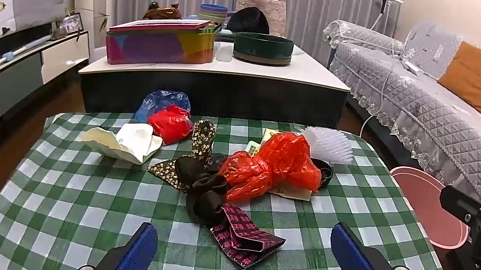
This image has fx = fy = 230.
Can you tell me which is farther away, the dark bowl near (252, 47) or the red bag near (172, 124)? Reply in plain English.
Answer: As for the dark bowl near (252, 47) and the red bag near (172, 124), the farther away is the dark bowl.
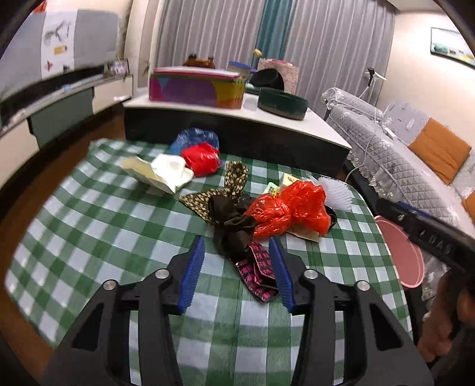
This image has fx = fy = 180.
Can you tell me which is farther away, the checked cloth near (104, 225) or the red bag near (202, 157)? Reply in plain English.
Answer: As for the checked cloth near (104, 225) and the red bag near (202, 157), the farther away is the red bag.
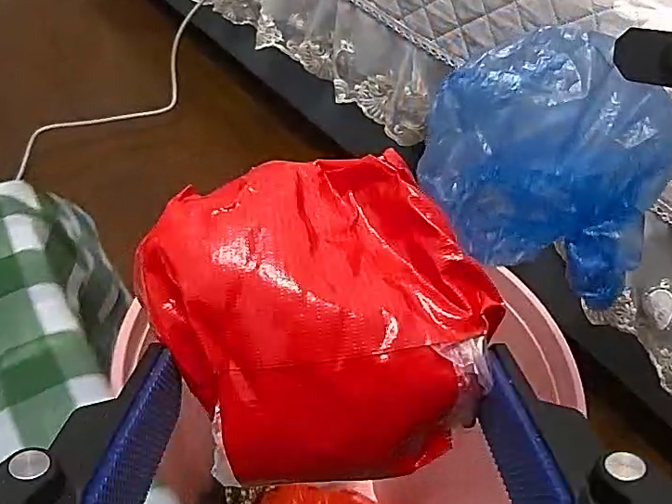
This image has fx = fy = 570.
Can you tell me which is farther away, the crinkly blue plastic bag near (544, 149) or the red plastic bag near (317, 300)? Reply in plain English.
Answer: As for the crinkly blue plastic bag near (544, 149) and the red plastic bag near (317, 300), the farther away is the crinkly blue plastic bag.
